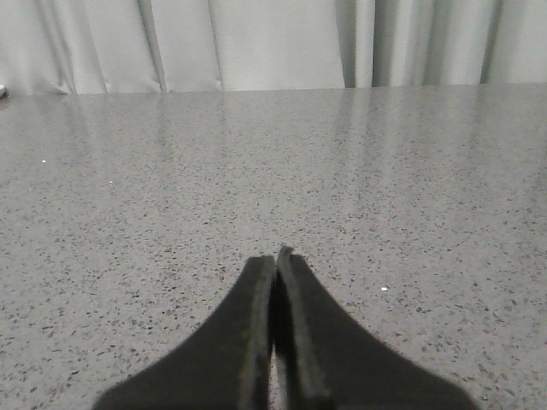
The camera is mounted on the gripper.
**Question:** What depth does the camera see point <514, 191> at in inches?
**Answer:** 13.0

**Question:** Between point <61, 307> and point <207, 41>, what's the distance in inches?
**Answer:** 19.7

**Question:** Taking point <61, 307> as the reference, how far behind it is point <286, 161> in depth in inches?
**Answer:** 6.9

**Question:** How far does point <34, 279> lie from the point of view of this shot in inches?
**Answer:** 9.7

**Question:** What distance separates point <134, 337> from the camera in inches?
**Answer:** 8.0

